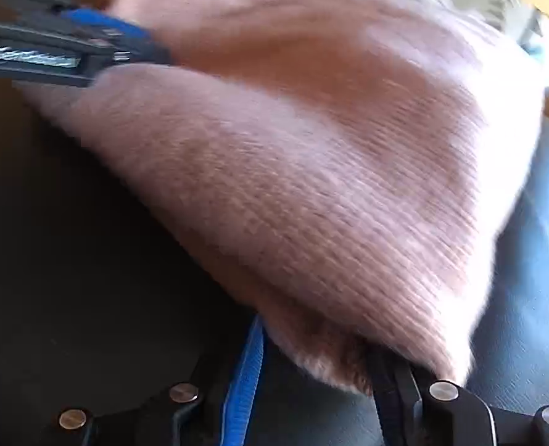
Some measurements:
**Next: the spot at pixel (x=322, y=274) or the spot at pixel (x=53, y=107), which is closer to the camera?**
spot at pixel (x=322, y=274)

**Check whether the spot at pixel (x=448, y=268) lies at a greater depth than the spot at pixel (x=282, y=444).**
no

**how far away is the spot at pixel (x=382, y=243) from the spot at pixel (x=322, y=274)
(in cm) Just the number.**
1.7

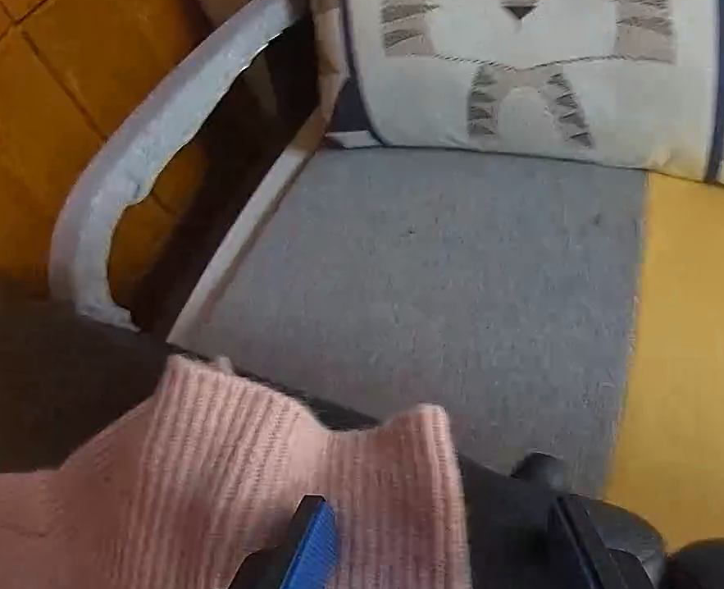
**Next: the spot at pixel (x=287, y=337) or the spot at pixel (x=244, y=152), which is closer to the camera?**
spot at pixel (x=287, y=337)

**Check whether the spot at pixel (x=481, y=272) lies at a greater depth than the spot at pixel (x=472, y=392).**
yes

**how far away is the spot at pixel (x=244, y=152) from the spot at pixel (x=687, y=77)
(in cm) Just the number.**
106.3

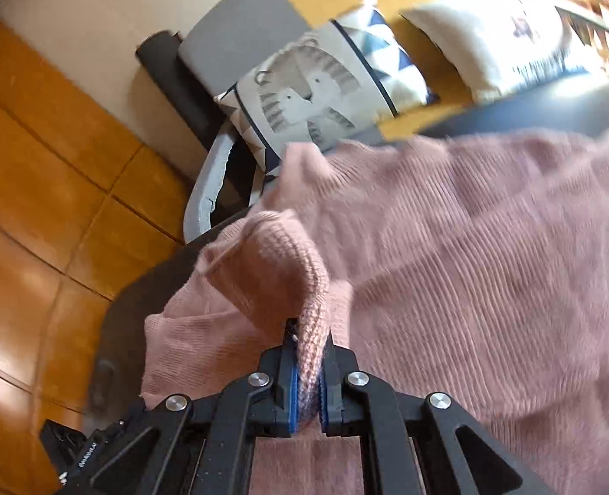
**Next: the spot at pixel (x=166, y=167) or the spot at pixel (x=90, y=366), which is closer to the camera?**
spot at pixel (x=90, y=366)

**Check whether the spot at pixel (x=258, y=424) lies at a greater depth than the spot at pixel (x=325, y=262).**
no

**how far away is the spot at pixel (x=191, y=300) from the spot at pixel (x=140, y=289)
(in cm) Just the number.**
29.8

